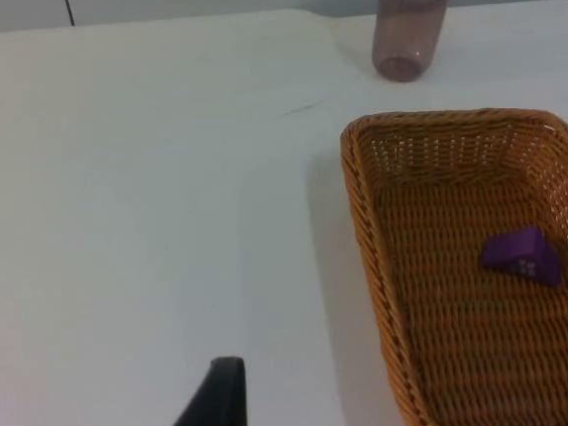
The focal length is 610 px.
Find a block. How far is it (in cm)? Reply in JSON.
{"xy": [524, 255], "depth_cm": 47.1}
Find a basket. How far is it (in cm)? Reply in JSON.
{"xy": [370, 242], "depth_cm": 44.2}
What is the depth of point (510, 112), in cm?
53.2
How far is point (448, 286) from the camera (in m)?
0.484
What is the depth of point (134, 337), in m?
0.461
